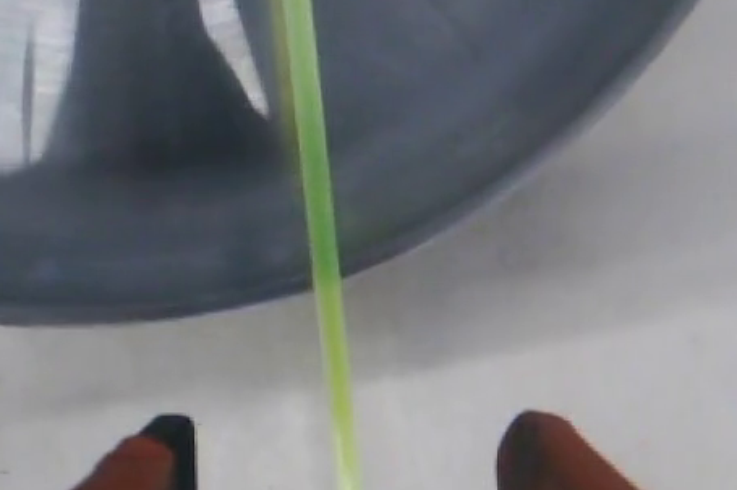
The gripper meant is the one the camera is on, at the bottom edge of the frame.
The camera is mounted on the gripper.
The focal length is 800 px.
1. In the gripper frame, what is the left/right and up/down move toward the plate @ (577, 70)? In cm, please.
Aligning the claw with the plate @ (577, 70) in the end effector's frame takes 4.4 centimetres to the right and 5.2 centimetres up.
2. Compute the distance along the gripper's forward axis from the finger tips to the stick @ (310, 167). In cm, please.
The gripper's remaining advance to be level with the stick @ (310, 167) is 5.4 centimetres.
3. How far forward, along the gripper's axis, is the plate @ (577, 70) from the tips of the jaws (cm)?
In the gripper's forward direction, the gap from the tips to the plate @ (577, 70) measures 6.0 centimetres.
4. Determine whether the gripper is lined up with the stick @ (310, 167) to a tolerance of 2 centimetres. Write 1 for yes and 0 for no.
0
